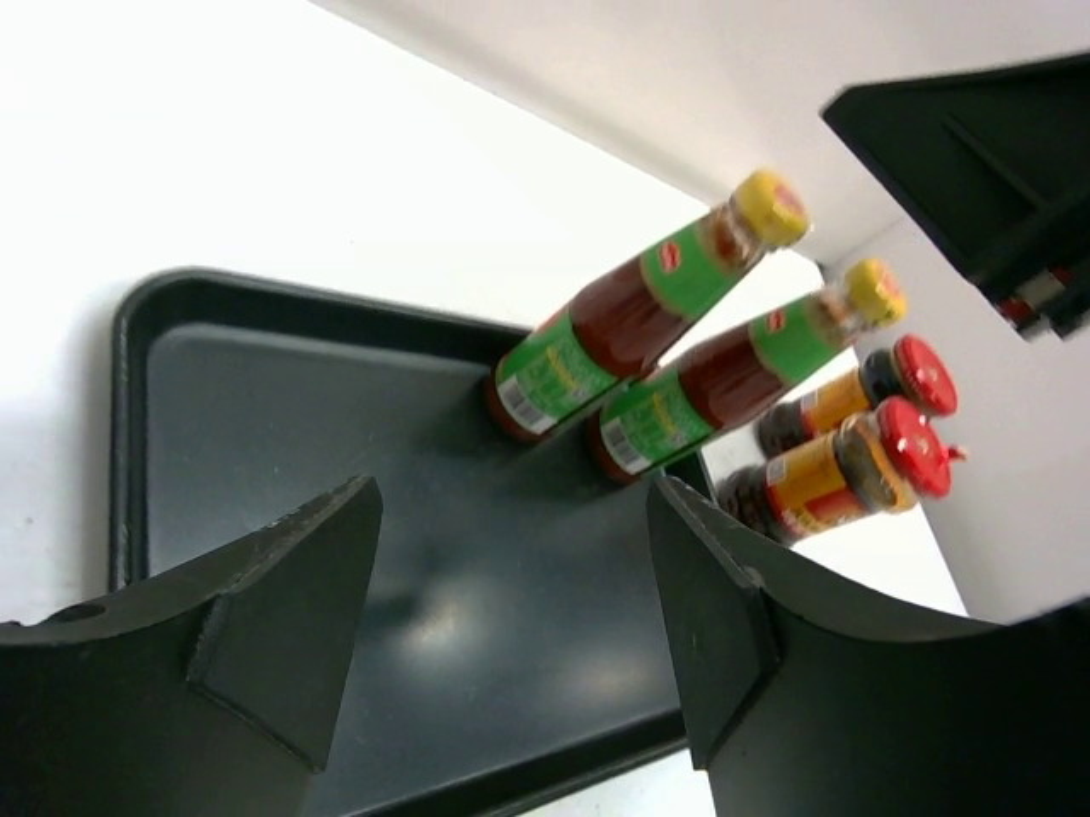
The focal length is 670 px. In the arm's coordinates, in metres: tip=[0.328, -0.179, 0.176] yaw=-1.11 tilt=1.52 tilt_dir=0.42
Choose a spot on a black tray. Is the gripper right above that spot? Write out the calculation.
Black tray: at (258, 443)
Where the gripper would land: (270, 657)
Error right in the picture ≈ -0.026 m
Error up in the picture ≈ 0.087 m
Picture right, in the arm's axes = (cos(yaw), sin(yaw)) = (cos(-1.11), sin(-1.11)) = (0.445, -0.896)
Picture up, in the arm's axes = (-sin(yaw), cos(yaw)) = (0.896, 0.445)
Move = error right * picture right + error up * picture up = -0.026 * (0.445, -0.896) + 0.087 * (0.896, 0.445) = (0.066, 0.062) m
Target = tip + move = (0.328, -0.179) + (0.066, 0.062) = (0.394, -0.117) m
Distance to move = sqrt(0.066^2 + 0.062^2) = 0.091 m
Lined up (within 0.02 m)? 0.091 >= 0.02, so no
